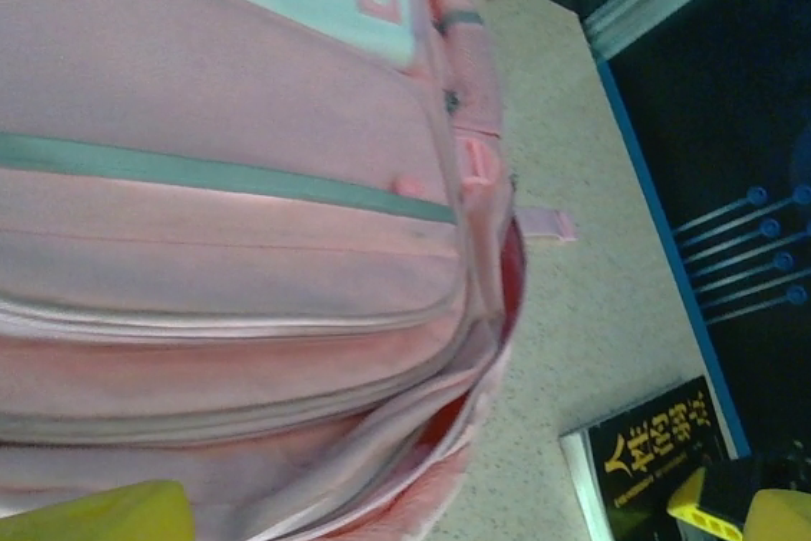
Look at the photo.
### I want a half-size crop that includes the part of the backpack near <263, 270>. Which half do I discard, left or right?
right

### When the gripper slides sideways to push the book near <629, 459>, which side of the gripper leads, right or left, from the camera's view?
right

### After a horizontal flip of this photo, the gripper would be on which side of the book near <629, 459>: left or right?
right

